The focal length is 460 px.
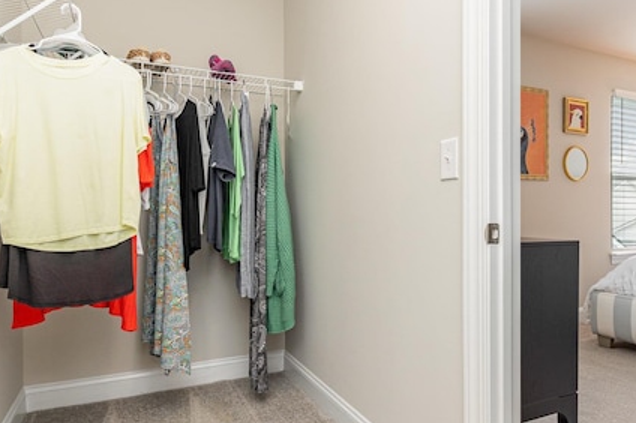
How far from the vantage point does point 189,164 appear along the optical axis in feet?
7.32

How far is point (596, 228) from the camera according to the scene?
4.24 m

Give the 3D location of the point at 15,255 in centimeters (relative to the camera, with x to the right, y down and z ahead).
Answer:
(-96, 14, 148)

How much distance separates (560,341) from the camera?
1.61 m

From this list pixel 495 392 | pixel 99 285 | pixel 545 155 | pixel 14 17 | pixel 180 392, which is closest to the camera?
pixel 495 392

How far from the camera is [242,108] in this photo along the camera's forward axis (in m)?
2.37

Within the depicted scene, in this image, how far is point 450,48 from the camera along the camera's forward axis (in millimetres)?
1395

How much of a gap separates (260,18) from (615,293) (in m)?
3.17

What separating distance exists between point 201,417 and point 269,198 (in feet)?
3.62

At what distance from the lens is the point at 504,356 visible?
1.25 meters

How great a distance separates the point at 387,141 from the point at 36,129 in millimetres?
1178

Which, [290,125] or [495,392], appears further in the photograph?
[290,125]

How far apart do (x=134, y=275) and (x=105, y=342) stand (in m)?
0.97

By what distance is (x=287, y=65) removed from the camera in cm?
277

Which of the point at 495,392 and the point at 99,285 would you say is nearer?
the point at 495,392

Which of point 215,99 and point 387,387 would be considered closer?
point 387,387

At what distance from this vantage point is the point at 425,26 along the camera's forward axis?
151cm

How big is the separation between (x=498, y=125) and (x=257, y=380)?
1.74 meters

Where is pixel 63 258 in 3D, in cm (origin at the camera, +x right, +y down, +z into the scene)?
(-82, 15, 151)

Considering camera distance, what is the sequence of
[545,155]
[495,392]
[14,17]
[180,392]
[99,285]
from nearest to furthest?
[495,392] < [99,285] < [14,17] < [180,392] < [545,155]

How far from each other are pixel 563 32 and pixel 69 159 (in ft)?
13.0

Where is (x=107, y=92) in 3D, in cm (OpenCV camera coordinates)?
(-71, -40, 159)

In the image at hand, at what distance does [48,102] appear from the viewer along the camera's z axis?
1499 mm
